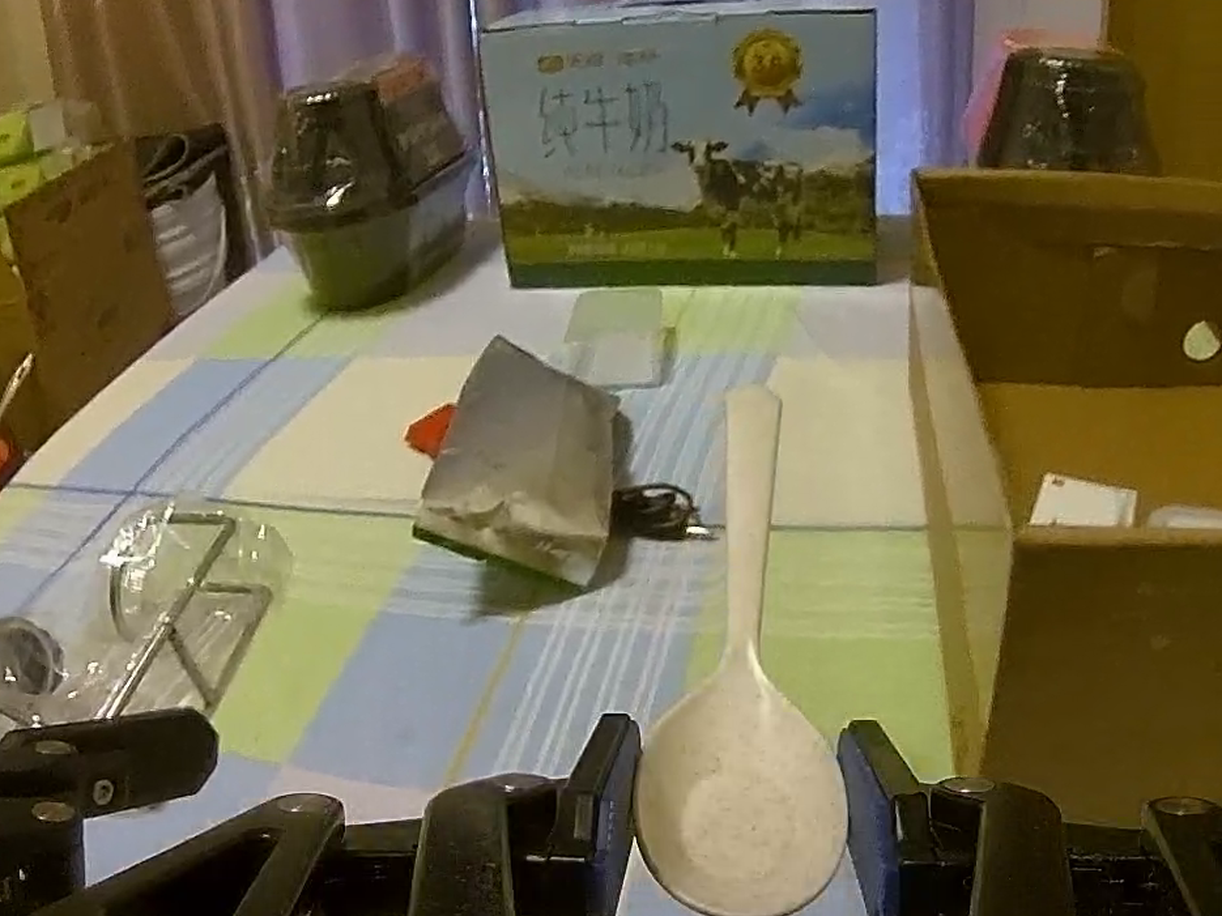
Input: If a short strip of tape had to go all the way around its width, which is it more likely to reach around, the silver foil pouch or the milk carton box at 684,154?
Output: The silver foil pouch.
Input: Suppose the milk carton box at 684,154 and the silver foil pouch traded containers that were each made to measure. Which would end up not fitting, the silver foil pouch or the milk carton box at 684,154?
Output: The milk carton box.
